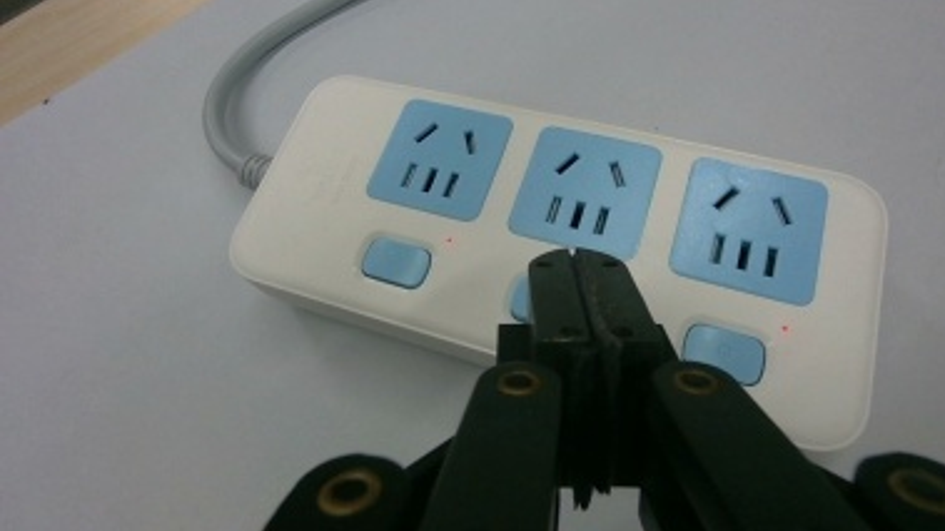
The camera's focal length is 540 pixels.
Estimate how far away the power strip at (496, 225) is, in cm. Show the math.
Real size ≈ 16.3 cm
Edge pixels: (272, 167), (875, 325)
Apparent size = √((875 - 272)² + (325 - 167)²) = 623 px
Depth = focal length · real size / apparent size = 540 · 16.3 / 623 = 14.1 cm
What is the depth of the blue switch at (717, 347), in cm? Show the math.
Real size ≈ 1.9 cm
Edge pixels: (687, 334), (765, 368)
Apparent size = √((765 - 687)² + (368 - 334)²) = 85 px
Depth = focal length · real size / apparent size = 540 · 1.9 / 85 = 12.1 cm
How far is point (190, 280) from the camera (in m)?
0.181
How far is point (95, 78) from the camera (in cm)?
22.3
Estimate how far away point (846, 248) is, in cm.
13.0
